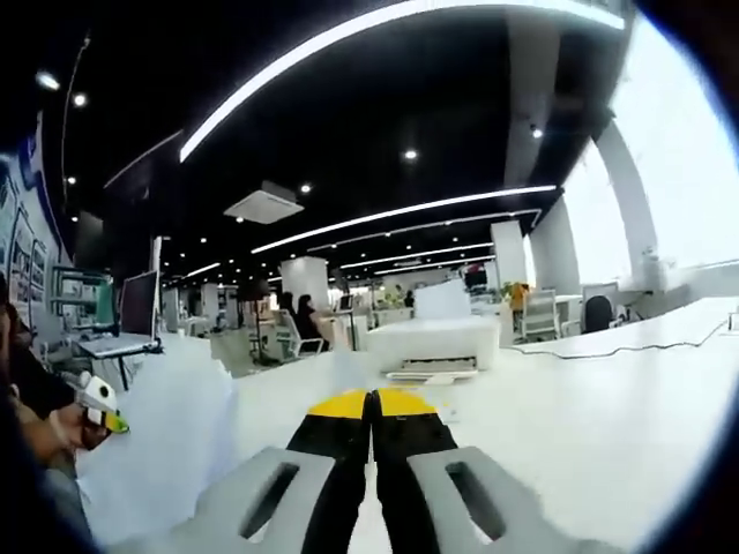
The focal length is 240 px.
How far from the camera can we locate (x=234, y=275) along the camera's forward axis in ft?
17.173

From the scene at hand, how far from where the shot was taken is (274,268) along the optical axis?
18.783 feet

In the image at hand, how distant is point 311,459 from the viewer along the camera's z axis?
0.176ft

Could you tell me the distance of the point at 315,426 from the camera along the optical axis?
74 mm

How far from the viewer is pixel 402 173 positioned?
335.1cm

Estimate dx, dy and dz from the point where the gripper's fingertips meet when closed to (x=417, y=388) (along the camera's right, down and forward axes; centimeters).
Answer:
(11.3, 23.0, 46.2)

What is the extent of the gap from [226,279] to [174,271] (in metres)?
1.587

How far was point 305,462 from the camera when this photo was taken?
2.07 inches

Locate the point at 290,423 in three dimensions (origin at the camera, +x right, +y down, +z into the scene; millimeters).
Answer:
(-164, 294, 420)

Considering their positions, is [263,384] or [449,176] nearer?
[263,384]

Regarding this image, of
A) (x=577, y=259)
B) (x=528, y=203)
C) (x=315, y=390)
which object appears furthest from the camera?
(x=528, y=203)

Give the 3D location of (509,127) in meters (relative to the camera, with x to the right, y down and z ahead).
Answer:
(1.732, -1.897, 2.210)

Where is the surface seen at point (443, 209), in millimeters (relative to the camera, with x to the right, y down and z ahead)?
(1510, -1449, 4684)

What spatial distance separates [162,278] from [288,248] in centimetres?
368.3

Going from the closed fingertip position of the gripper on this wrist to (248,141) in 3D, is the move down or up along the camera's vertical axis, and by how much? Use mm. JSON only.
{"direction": "up", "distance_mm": 1654}

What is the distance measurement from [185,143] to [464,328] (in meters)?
2.613

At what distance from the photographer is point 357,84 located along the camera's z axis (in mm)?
1721

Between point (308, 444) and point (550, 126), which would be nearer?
point (308, 444)

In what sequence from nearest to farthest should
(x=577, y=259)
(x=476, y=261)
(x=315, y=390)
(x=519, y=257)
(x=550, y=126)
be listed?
(x=315, y=390), (x=550, y=126), (x=577, y=259), (x=519, y=257), (x=476, y=261)

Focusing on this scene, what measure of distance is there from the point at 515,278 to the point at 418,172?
10.877ft

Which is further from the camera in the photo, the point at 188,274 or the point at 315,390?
the point at 188,274

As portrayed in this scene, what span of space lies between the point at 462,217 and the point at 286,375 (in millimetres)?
5079

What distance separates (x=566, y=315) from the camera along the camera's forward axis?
2279 millimetres

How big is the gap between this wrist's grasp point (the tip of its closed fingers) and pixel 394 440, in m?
0.062

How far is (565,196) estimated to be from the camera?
125.52 inches

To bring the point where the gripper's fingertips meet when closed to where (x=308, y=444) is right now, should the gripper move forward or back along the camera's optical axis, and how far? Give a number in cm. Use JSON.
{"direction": "back", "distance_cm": 6.5}

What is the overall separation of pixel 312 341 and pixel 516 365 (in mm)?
2712
